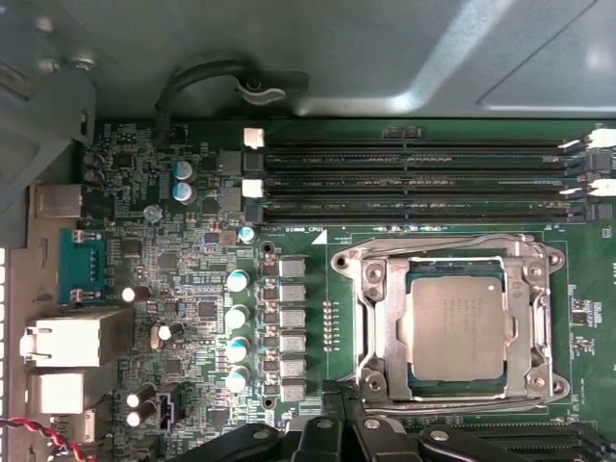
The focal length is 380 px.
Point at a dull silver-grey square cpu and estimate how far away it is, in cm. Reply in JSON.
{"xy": [456, 325], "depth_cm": 15.8}
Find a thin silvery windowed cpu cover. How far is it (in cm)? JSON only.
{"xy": [526, 327], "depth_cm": 16.0}
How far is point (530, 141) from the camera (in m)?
0.168
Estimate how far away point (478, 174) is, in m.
0.167
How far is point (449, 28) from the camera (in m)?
0.109
